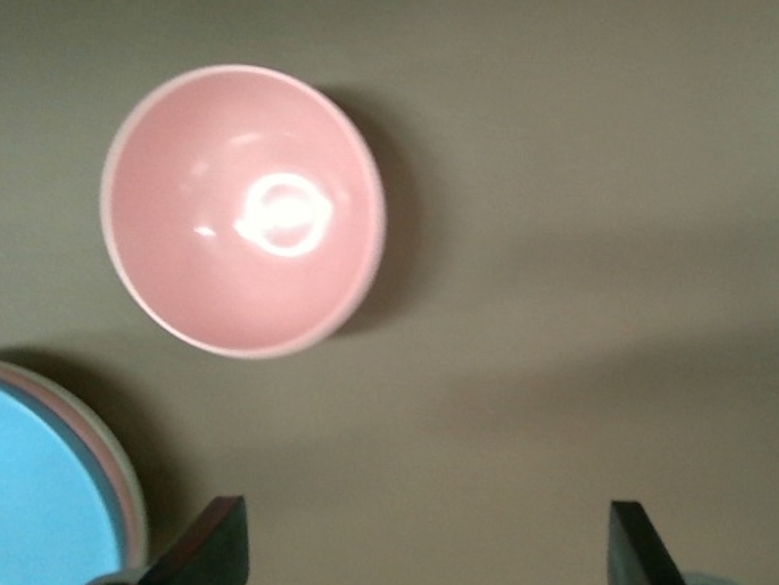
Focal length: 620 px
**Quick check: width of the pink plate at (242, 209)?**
~5.4 inches

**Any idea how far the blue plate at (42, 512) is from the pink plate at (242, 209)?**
~8.4 inches

